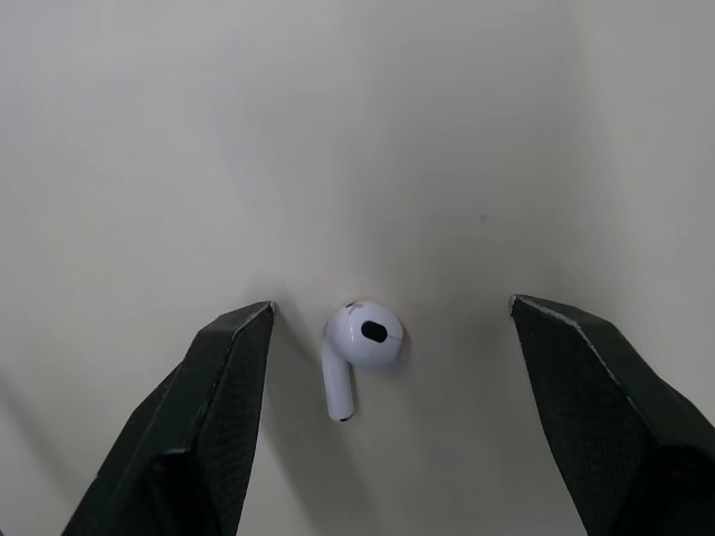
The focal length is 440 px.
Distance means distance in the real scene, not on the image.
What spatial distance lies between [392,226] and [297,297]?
2.7 cm

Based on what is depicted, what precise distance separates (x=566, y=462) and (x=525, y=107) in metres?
0.069

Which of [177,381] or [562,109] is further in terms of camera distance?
[562,109]

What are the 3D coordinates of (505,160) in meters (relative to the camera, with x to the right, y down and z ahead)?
(0.031, -0.023, 0.092)

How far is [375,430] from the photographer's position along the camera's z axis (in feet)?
0.351

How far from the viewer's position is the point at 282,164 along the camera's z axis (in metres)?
0.093

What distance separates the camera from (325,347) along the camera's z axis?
0.101 metres

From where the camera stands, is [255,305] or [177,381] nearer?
[177,381]

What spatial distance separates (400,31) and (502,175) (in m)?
0.036

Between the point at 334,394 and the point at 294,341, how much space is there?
1.5cm

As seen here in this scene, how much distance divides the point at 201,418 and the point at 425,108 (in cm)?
7.0

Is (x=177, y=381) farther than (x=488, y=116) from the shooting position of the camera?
No

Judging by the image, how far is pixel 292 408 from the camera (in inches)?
4.15

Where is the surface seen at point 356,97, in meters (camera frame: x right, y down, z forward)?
(-0.001, -0.035, 0.089)

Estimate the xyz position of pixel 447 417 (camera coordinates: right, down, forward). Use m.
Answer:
(0.021, 0.035, 0.106)

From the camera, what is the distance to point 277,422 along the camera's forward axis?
0.106m

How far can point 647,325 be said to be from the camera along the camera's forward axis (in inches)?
4.00

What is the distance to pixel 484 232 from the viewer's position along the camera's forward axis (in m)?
0.096

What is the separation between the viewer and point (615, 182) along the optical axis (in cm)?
9.3

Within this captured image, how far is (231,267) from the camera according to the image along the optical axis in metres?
0.100

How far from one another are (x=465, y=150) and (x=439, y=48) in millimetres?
20
